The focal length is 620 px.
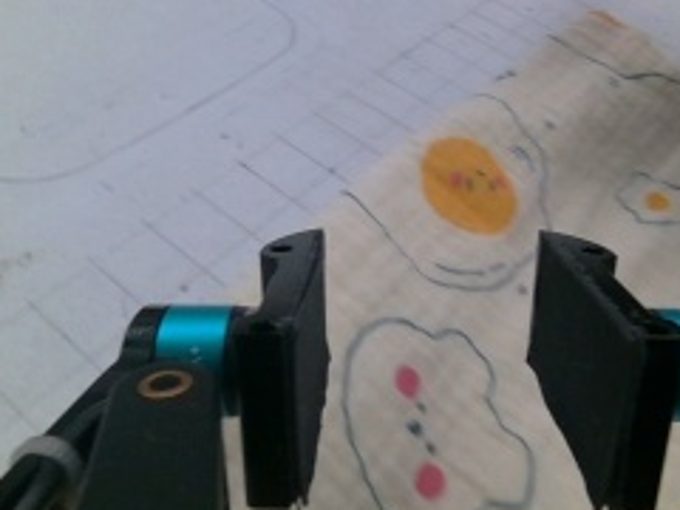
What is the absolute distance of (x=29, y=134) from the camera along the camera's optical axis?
0.677ft

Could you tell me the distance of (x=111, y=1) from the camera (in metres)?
0.261

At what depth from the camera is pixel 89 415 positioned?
0.073 metres

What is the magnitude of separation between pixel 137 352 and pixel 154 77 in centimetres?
17.6

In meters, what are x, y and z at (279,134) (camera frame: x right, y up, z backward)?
(-0.022, 0.043, -0.222)

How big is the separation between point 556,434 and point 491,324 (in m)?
0.036

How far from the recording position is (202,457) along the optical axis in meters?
0.061

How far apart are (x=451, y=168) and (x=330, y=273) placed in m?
0.067

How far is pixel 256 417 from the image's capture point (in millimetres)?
77

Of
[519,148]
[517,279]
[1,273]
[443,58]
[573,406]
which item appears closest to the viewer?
[573,406]

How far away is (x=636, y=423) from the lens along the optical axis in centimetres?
7.0

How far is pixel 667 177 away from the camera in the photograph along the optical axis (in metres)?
0.237

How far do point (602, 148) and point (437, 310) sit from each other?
11.4cm

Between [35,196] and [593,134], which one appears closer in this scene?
[35,196]

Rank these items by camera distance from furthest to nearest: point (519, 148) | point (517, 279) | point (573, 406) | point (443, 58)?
1. point (443, 58)
2. point (519, 148)
3. point (517, 279)
4. point (573, 406)

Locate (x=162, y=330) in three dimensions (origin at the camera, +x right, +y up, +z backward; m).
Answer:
(-0.023, -0.010, -0.083)

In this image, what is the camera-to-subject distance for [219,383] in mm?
80

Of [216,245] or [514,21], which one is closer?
[216,245]

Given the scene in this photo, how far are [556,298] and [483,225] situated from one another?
118 mm

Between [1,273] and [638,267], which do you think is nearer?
[1,273]

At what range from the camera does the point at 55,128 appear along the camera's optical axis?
21.0cm

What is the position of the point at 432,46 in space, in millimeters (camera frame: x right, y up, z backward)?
(41, 93, -273)

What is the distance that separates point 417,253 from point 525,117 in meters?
0.092
